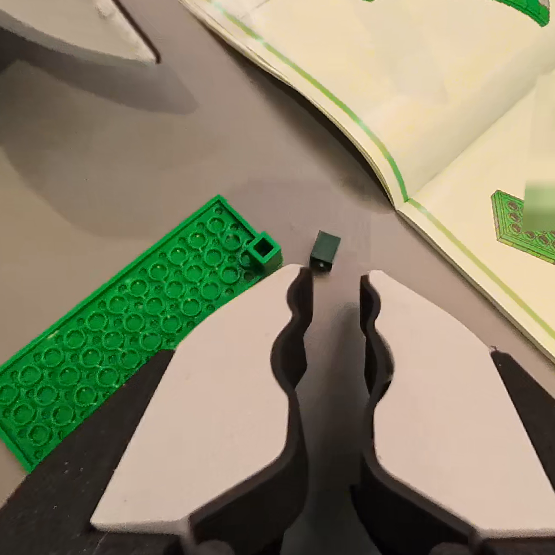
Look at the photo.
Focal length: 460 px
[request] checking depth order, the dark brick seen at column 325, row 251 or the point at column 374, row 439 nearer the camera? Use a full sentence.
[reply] Of the two, the dark brick seen at column 325, row 251 and the point at column 374, row 439, the one nearest the camera is the point at column 374, row 439.
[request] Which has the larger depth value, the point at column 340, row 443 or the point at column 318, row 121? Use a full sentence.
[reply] Of the two, the point at column 340, row 443 and the point at column 318, row 121, the farther is the point at column 318, row 121.
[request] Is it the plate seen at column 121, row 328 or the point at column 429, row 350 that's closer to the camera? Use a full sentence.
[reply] Between the plate seen at column 121, row 328 and the point at column 429, row 350, the one closer to the camera is the point at column 429, row 350.
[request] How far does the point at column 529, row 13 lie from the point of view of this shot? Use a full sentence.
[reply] The camera sees the point at column 529, row 13 at a depth of 16.5 centimeters.
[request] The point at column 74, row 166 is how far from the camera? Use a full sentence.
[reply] In camera coordinates, the point at column 74, row 166 has a depth of 17.5 centimeters.
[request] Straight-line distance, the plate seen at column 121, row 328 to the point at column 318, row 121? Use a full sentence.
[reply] The estimated distance from the point at column 318, row 121 to the plate seen at column 121, row 328 is 10.2 centimeters.
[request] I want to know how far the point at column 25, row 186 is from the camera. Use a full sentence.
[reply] The point at column 25, row 186 appears at a camera distance of 17.4 centimeters.
